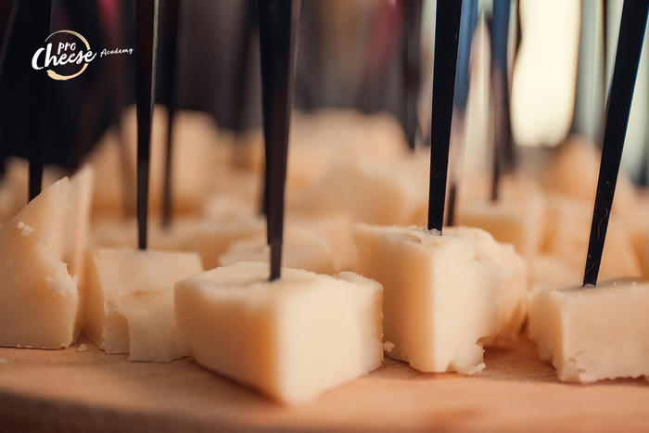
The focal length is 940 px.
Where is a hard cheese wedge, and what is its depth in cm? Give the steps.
Location: (281, 328)
Opposite edges: (177, 315), (381, 337)
Size in pixels = sqrt((381 - 177)^2 + (337 - 315)^2) = 205 px
Actual size: about 2.8 cm
Distance = focal length * actual size / size in pixels = 940 * 2.8 / 205 = 12.8 cm
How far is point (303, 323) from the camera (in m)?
0.125
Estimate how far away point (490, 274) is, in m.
0.140
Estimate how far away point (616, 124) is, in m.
0.138
